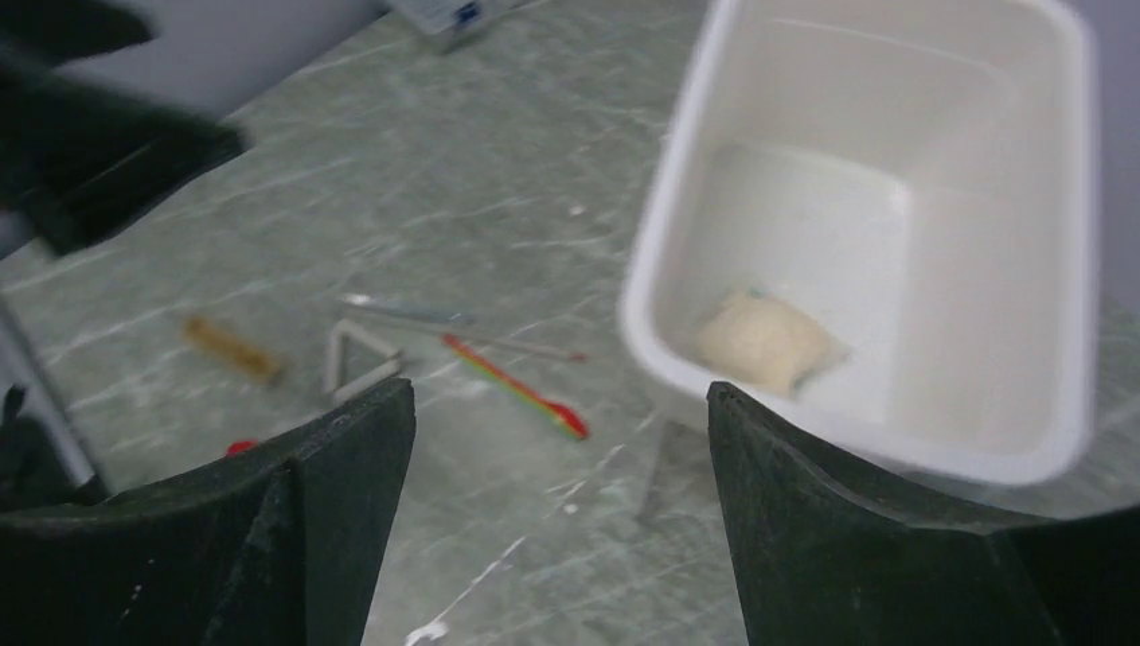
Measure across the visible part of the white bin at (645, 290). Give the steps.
Real size ≈ 24.8 cm
Edge pixels: (632, 257), (1098, 257)
Apparent size = 1098 − 632 = 466 px
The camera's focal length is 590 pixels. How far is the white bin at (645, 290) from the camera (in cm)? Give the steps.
Depth = focal length × real size / apparent size = 590 × 24.8 / 466 = 31.4 cm
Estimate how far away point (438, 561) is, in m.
0.43
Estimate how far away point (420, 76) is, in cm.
59.5
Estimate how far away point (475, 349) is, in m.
0.49
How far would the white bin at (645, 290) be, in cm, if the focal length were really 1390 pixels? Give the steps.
Depth = focal length × real size / apparent size = 1390 × 24.8 / 466 = 74.0 cm
